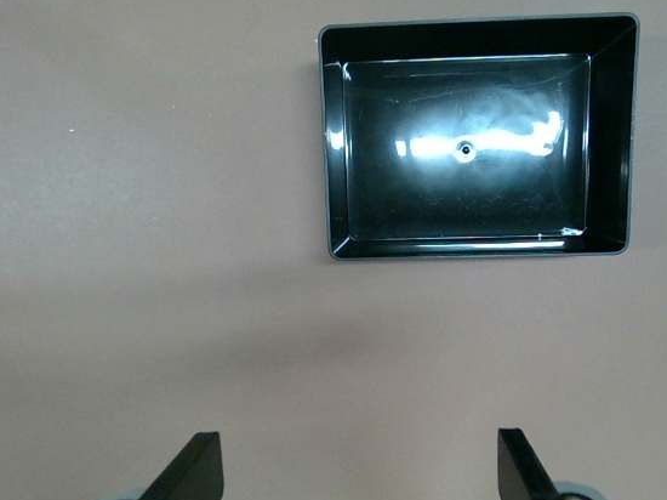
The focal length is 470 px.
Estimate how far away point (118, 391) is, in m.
0.649
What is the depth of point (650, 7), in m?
0.540
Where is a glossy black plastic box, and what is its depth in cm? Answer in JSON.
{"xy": [613, 134], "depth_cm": 52.4}
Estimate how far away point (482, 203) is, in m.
0.588
